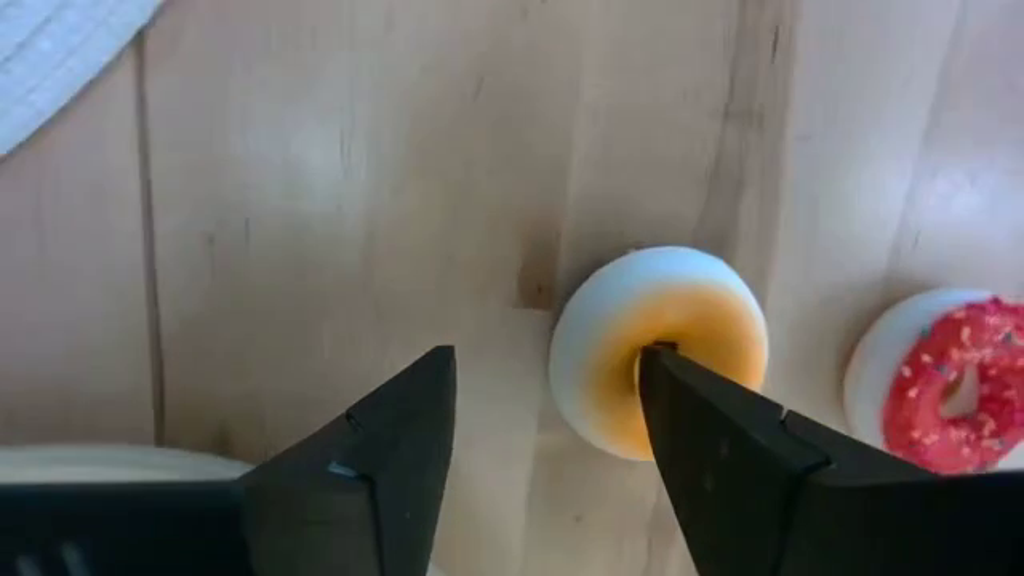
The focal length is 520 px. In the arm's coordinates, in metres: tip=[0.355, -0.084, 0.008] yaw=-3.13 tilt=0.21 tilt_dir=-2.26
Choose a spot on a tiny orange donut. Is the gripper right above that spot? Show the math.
Tiny orange donut: pixel (692, 314)
Spot straight below the gripper: (555, 368)
Offset right in the picture ≈ 0.027 m
Offset up in the picture ≈ 0.014 m
Picture right, in the arm's axes = (cos(yaw), sin(yaw)) = (cos(-3.13), sin(-3.13)) = (-1.000, -0.012)
Picture up, in the arm's axes = (-sin(yaw), cos(yaw)) = (0.012, -1.000)
Move = offset right × picture right + offset up × picture up = 0.027 × (-1.000, -0.012) + 0.014 × (0.012, -1.000) = (-0.027, -0.014) m
Goal = tip + move = (0.355, -0.084) + (-0.027, -0.014) = (0.328, -0.098) m
Distance to move = √((-0.027)² + (-0.014)²) = 0.030 m
Lined up (within 0.02 m)? 0.030 ≥ 0.02, so no
